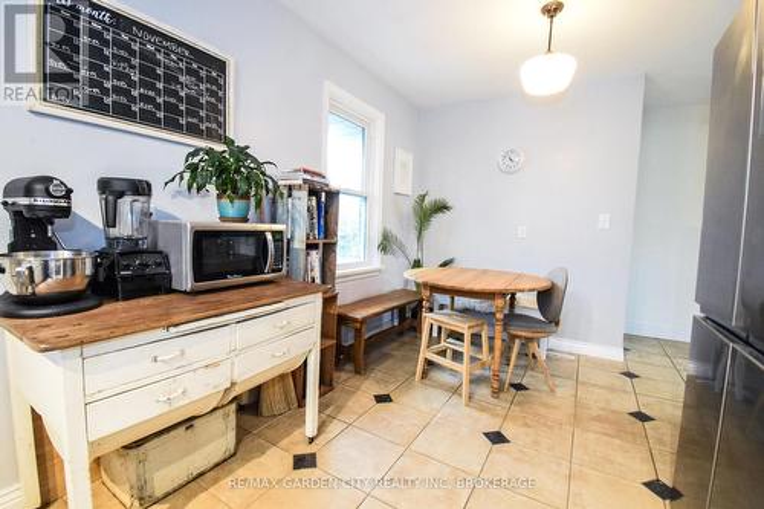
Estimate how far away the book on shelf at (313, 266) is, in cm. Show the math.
Endpoints: (313, 249), (313, 283)
True span ≈ 22.6 cm
Apparent span = 283 - 249 = 34 px
Focal length ≈ 340 px
Depth = focal length * true span / apparent span = 340 * 22.6 / 34 = 226.0 cm
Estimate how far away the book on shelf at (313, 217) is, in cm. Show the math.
Endpoints: (313, 195), (313, 239)
True span ≈ 29.0 cm
Apparent span = 239 - 195 = 44 px
Depth = focal length * true span / apparent span = 340 * 29.0 / 44 = 224.1 cm
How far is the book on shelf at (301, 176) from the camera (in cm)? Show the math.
Endpoints: (278, 176), (327, 178)
True span ≈ 30.6 cm
Apparent span = sqrt((327 - 278)^2 + (178 - 176)^2) = 49 px
Depth = focal length * true span / apparent span = 340 * 30.6 / 49 = 212.3 cm
